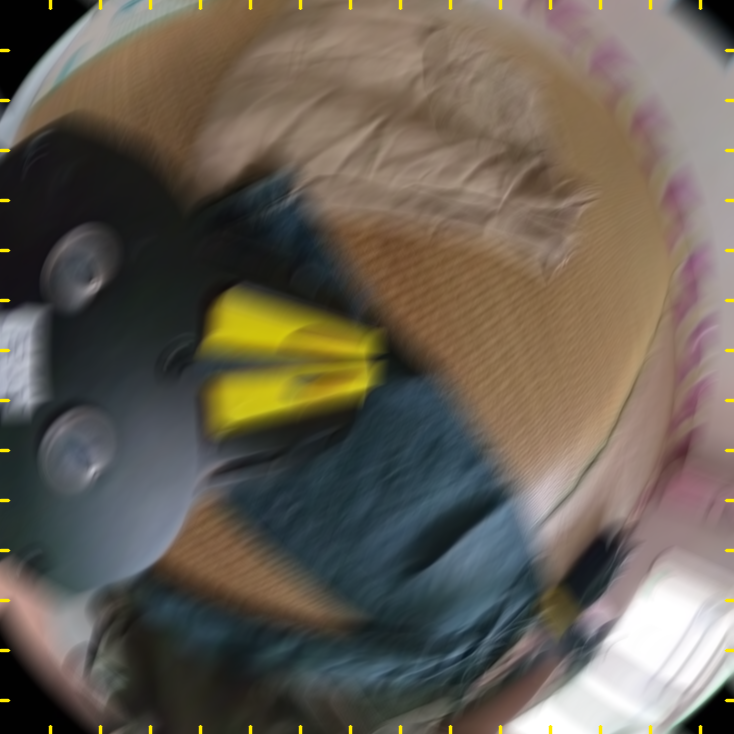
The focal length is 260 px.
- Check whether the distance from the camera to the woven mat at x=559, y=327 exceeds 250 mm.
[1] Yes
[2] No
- 1
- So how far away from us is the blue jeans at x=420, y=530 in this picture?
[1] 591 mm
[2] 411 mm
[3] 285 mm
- 3
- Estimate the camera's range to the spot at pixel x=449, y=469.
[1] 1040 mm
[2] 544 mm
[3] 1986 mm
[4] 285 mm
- 4
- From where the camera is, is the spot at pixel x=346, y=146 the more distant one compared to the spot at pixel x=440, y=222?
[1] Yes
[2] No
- 2
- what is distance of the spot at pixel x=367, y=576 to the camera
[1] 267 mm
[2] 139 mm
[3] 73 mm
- 1
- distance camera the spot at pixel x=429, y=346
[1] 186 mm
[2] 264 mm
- 2
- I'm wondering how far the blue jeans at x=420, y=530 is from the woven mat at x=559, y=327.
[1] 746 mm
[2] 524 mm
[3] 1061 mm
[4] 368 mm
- 4
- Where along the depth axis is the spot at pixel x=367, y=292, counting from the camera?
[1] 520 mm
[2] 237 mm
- 2
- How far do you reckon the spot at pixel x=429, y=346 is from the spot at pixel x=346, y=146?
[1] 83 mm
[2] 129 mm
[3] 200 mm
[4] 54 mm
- 3
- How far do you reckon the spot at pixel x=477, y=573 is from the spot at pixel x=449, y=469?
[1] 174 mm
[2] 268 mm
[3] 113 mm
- 2
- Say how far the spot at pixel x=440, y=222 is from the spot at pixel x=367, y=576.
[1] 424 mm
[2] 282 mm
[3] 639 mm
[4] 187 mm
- 1
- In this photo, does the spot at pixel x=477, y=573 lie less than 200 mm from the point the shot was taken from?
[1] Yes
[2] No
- 2
